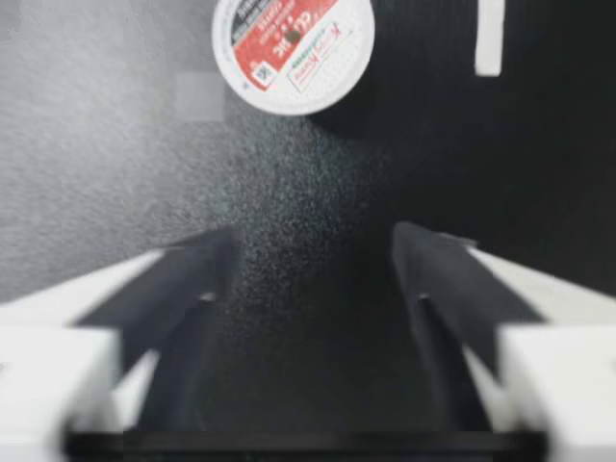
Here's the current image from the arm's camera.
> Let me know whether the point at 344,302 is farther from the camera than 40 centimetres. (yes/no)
No
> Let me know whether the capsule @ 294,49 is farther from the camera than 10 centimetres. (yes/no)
Yes
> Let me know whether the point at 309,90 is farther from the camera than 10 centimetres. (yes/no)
Yes
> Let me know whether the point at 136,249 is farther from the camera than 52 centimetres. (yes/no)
No
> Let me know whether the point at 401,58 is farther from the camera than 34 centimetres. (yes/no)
No
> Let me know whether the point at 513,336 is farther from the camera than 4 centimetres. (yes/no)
Yes
